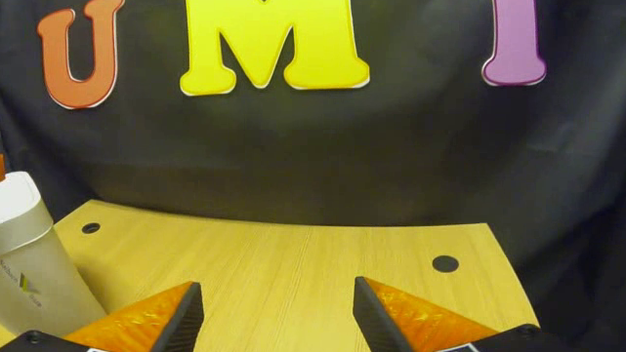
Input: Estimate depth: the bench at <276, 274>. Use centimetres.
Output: 58.4 cm from the camera.
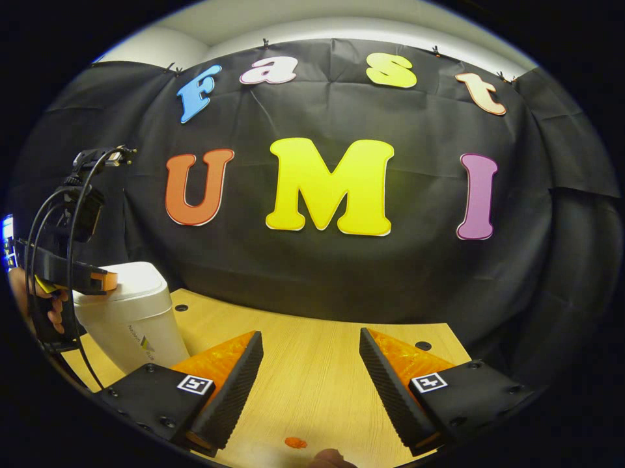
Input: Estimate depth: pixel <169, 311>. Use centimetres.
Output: 28.7 cm from the camera.
